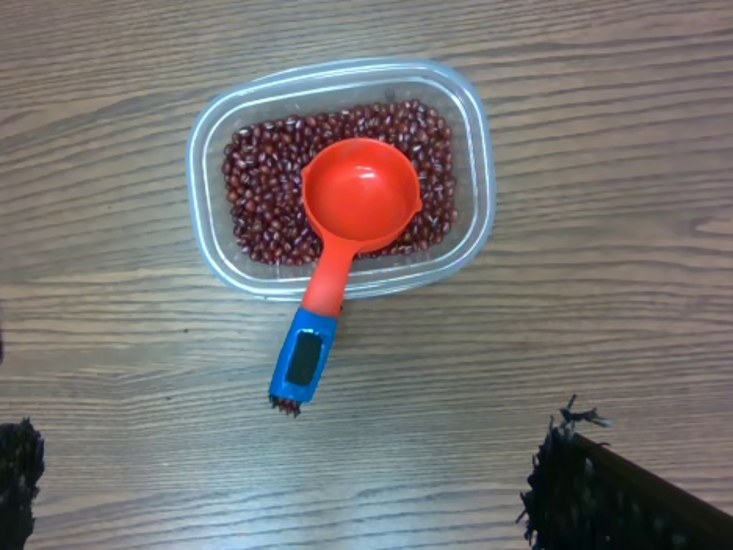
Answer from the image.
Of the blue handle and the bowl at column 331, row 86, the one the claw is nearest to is the blue handle.
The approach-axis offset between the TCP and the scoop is 21cm.
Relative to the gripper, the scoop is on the right.
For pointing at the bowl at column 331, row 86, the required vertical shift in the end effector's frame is up.
